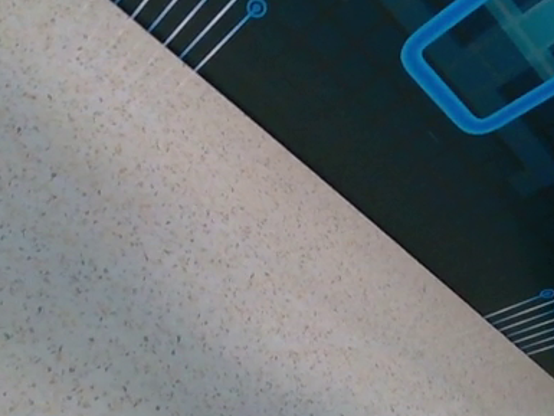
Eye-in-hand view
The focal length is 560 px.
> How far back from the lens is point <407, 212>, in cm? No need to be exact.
It's about 65 cm away.
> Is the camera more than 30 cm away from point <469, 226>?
yes
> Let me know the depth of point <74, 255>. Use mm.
Somewhere near 348 mm.
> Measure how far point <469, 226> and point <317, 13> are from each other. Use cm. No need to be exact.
They're about 30 cm apart.
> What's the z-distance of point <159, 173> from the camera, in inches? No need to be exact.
Close to 17 in.
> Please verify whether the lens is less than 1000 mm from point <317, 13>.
yes
